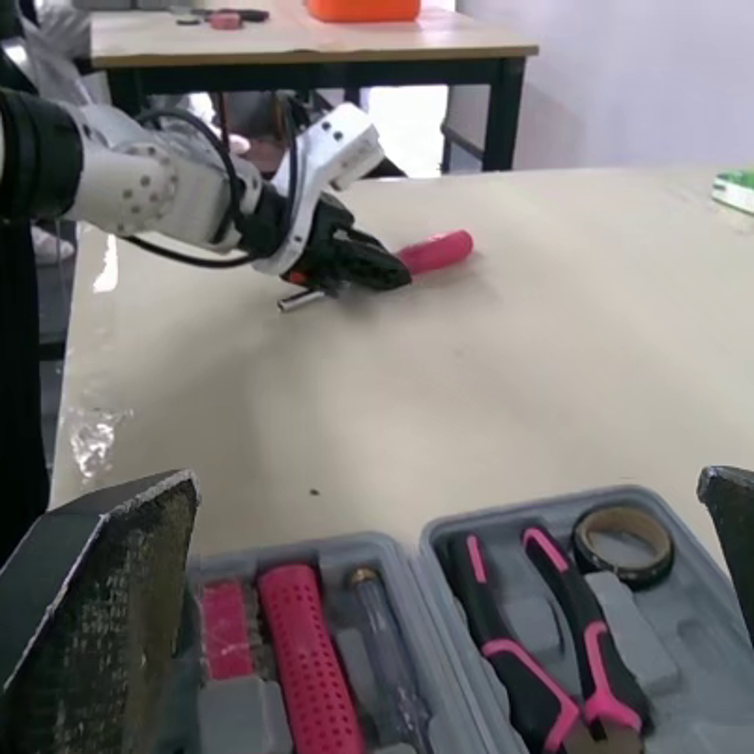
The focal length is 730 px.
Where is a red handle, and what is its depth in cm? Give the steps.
Pixel: (324, 721)
Opposite edges: (284, 697), (344, 682)
Span in the image = √((344 - 284)² + (697 - 682)²) = 62 px
Physical span ≈ 2.1 cm
Distance = focal length · physical span / span in the image = 730 · 2.1 / 62 = 24.7 cm
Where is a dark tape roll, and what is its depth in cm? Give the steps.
Pixel: (610, 519)
Opposite edges: (576, 523), (671, 563)
Span in the image = √((671 - 576)² + (563 - 523)²) = 103 px
Physical span ≈ 4.3 cm
Distance = focal length · physical span / span in the image = 730 · 4.3 / 103 = 30.5 cm
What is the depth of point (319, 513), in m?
0.348
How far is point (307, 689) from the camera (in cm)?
25.1
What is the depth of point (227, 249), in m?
0.470
